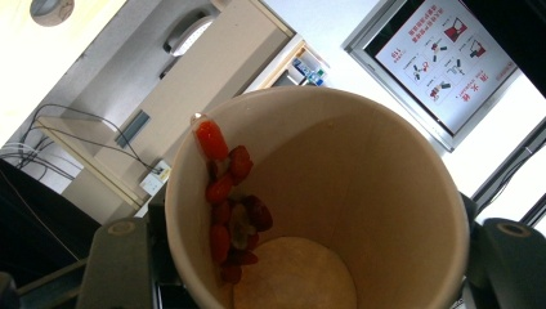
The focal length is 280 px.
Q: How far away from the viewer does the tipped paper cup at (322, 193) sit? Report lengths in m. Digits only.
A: 0.14
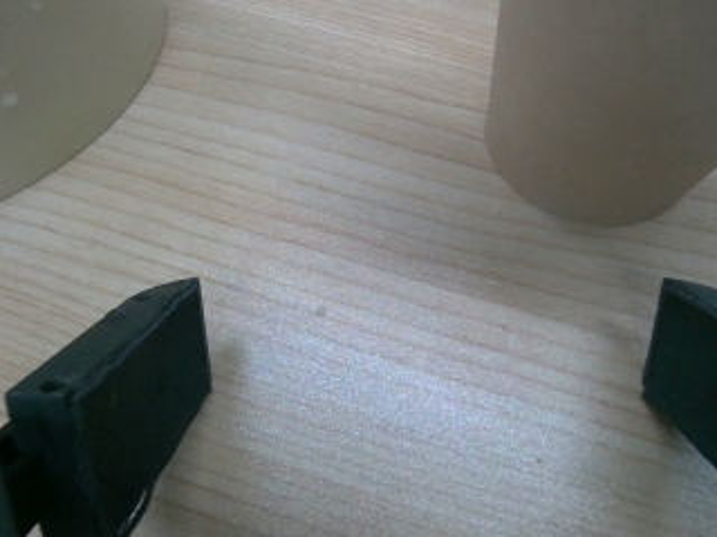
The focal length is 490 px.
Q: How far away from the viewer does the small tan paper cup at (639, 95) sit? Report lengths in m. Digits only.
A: 0.07
